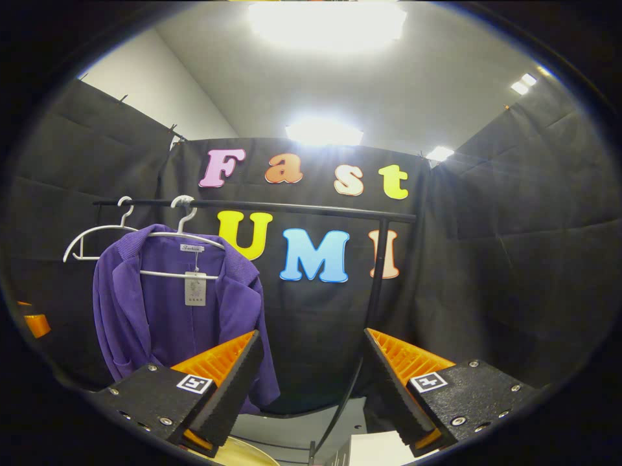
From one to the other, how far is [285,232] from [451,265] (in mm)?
883

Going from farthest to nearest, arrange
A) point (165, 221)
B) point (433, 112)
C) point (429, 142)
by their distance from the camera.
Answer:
point (429, 142) → point (433, 112) → point (165, 221)

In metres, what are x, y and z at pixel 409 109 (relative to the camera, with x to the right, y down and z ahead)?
(1.238, -1.807, 1.975)

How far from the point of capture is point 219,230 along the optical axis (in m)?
1.11

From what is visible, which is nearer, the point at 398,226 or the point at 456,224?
the point at 456,224

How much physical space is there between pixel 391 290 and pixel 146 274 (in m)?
1.10

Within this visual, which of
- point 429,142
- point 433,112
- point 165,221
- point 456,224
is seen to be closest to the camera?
point 456,224

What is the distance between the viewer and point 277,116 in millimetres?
2496

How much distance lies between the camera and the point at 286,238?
3.596ft

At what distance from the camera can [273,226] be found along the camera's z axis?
1116 mm

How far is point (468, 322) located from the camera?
1.913 feet

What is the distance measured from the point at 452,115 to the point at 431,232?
2.23 m

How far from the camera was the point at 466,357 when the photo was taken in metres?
0.49

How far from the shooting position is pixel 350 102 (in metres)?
2.10

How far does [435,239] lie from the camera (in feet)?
3.33

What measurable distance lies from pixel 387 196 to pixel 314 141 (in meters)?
0.63

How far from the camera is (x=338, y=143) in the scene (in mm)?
1286

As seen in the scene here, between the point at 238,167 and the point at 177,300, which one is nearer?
the point at 177,300

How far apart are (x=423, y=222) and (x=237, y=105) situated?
108.04 inches

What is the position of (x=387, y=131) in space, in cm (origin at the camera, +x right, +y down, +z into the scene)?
(111.8, -171.2, 259.0)

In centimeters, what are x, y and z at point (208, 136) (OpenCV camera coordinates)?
(-136.4, -147.7, 225.3)

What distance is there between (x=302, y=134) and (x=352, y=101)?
40.48 inches

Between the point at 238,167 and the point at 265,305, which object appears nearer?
the point at 265,305
